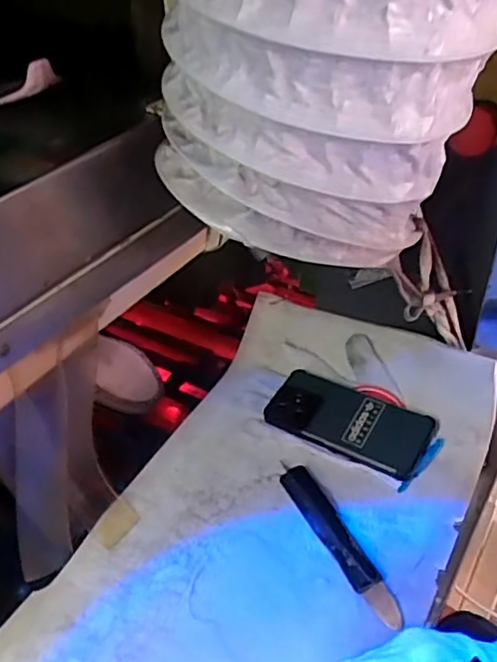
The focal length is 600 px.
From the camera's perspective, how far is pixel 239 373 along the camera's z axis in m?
0.696

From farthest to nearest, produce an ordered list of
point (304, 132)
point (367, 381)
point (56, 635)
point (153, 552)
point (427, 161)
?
point (367, 381) → point (153, 552) → point (56, 635) → point (427, 161) → point (304, 132)

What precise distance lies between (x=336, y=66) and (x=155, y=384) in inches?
19.18

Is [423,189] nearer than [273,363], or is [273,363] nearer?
[423,189]

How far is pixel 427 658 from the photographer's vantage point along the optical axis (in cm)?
38.4

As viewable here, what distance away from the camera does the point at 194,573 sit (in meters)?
0.522

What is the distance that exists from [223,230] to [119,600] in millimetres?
327

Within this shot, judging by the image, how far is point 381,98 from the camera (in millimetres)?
347

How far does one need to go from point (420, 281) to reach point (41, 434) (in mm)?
349

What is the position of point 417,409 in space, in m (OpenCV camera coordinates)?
(0.179, 0.083, 0.634)

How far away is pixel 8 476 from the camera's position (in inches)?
18.33

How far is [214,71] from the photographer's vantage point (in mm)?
367

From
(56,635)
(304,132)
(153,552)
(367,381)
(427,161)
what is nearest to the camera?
(304,132)

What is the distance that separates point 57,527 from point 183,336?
0.383m

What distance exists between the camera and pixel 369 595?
49.4 cm

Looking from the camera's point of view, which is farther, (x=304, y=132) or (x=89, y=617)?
(x=89, y=617)

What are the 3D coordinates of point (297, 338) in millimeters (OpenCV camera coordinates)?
(58, 9, 706)

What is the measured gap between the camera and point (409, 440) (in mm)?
589

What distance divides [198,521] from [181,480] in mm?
49

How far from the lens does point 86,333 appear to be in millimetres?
476

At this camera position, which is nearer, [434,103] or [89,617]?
[434,103]

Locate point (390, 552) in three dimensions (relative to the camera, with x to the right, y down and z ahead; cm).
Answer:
(12.7, 19.8, 53.1)

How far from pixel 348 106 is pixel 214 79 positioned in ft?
0.275
